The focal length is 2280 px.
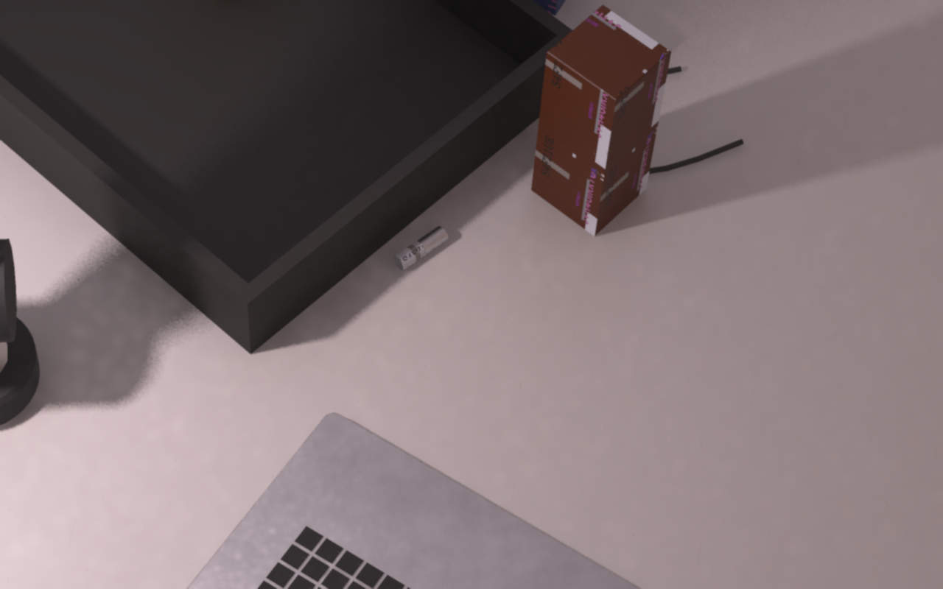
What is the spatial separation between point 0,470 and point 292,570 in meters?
0.253

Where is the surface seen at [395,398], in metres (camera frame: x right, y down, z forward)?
(-0.062, 0.085, 1.864)

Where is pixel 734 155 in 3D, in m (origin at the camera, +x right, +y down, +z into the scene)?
(0.233, -0.123, 2.023)

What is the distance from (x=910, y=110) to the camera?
6.764ft

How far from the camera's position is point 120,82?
2.032 meters

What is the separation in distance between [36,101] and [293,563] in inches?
20.45

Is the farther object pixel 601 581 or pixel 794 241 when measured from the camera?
pixel 794 241

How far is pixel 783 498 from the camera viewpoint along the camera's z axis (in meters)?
1.829

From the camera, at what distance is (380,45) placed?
2.071 metres

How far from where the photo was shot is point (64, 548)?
177.4 centimetres

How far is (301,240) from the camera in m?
1.945

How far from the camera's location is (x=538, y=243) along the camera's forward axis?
195.9 centimetres

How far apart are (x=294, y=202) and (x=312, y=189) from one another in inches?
0.84

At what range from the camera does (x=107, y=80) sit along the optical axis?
6.670ft

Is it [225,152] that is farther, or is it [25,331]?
[225,152]

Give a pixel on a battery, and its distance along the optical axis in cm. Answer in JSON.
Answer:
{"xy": [421, 248], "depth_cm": 193.4}

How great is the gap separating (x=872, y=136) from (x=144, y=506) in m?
0.732

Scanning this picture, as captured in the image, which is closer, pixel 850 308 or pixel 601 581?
pixel 601 581
